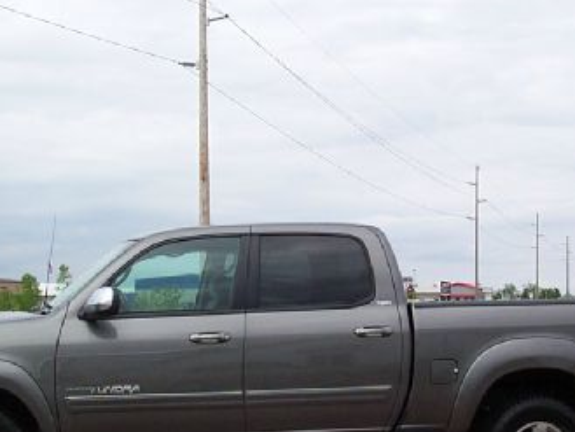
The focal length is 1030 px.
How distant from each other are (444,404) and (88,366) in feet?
7.81

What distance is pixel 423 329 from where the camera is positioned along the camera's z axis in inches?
273

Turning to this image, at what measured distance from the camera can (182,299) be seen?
6880mm

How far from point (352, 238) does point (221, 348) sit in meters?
1.28

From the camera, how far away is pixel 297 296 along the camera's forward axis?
697 centimetres

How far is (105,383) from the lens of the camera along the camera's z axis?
6.51m

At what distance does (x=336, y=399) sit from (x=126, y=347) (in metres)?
1.42

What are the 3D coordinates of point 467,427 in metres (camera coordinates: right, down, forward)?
(1.23, 1.44, 6.97)

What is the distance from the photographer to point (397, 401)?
6.83 m

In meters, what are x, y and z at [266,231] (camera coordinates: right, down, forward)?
(-0.15, 0.11, 7.15)

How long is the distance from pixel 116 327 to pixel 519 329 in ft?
8.96

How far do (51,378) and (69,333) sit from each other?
31 cm

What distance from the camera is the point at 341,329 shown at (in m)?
6.82

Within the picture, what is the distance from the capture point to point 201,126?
85.2ft

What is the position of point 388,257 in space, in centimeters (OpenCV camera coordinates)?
(71, 30, 721)

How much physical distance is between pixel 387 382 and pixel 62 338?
215 cm

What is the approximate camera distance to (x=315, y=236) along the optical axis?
7212 mm

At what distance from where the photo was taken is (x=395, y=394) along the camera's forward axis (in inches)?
269
